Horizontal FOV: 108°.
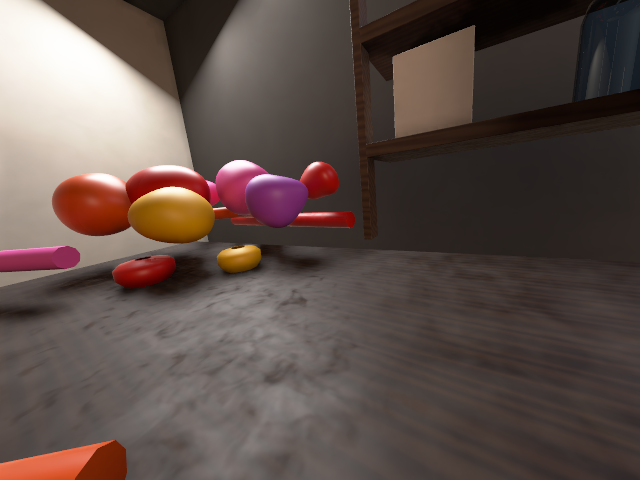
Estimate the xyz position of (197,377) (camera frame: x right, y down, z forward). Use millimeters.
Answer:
(-112, 125, 211)

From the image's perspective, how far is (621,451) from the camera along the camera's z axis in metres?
0.126

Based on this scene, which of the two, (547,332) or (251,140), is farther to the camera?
(251,140)

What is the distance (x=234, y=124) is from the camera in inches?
68.67

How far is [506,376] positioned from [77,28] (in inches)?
101.40

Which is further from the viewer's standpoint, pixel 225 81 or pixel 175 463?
pixel 225 81

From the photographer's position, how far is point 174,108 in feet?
6.480

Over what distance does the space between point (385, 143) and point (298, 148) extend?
3.345ft

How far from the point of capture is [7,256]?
1.442ft

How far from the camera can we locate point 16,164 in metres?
1.286

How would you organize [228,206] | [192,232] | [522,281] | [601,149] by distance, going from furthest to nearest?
[601,149]
[228,206]
[192,232]
[522,281]

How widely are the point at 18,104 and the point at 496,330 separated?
2.292 meters

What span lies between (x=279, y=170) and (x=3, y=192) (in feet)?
4.896

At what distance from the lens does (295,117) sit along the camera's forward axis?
1466 millimetres

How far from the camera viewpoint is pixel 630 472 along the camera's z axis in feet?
0.385

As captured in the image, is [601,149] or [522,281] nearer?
[522,281]

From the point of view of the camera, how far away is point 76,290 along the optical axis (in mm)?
494

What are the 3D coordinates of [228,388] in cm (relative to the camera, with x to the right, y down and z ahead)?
(-7.7, 12.5, 19.5)

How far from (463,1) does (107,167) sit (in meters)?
2.109

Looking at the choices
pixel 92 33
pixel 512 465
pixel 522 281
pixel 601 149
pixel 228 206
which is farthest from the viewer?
pixel 92 33

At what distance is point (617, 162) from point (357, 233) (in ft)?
3.470

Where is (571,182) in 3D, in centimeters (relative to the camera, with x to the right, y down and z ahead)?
(98.5, -22.5, 90.7)

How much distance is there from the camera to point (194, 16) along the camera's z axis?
5.591ft
